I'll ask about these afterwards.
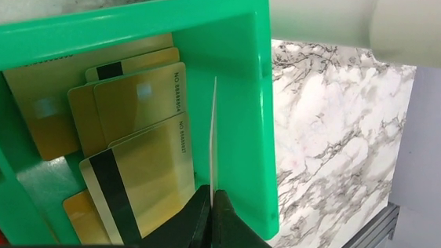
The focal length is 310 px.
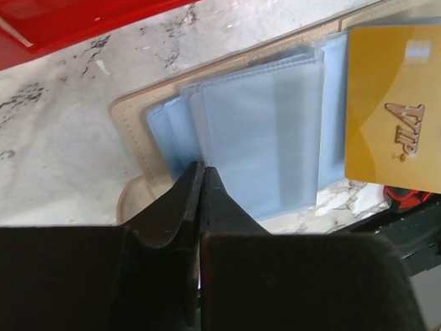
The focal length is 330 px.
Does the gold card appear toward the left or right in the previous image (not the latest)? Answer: Left
